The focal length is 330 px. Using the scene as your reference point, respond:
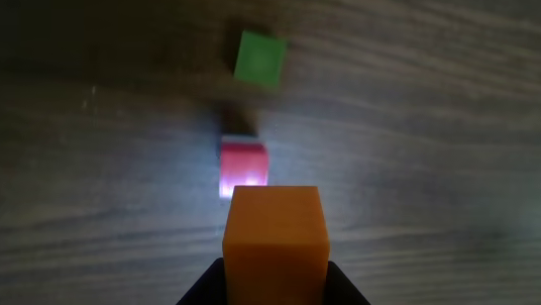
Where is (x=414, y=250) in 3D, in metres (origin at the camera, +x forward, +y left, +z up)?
(0.266, -0.118, -0.081)

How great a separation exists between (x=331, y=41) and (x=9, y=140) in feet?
0.698

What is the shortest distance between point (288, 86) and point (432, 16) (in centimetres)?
10.8

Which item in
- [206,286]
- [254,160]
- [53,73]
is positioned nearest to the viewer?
[206,286]

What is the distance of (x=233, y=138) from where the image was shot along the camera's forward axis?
0.694 feet

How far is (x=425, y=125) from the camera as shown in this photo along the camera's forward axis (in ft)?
0.786

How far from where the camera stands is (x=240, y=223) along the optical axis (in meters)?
0.084

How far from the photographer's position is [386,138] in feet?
0.779

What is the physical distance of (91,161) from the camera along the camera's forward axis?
212 mm

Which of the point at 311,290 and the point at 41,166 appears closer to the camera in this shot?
the point at 311,290

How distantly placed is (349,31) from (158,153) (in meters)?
0.148

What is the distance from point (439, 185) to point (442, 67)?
9.0 cm

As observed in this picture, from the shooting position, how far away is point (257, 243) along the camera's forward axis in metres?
0.078

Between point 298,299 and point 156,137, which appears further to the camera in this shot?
point 156,137

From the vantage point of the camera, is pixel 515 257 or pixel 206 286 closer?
pixel 206 286

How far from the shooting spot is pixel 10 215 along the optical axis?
21.3cm

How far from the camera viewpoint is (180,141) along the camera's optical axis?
21.7 cm

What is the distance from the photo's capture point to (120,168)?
21.6 centimetres

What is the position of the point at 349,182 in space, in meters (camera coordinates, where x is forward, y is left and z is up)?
(0.242, -0.059, -0.022)

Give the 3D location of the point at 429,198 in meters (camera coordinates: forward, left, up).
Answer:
(0.256, -0.125, -0.036)

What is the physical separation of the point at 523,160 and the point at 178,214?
0.272 m

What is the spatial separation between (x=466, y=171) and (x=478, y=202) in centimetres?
3.2

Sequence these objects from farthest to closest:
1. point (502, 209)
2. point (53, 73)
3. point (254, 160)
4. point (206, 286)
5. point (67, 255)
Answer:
point (502, 209), point (67, 255), point (53, 73), point (254, 160), point (206, 286)
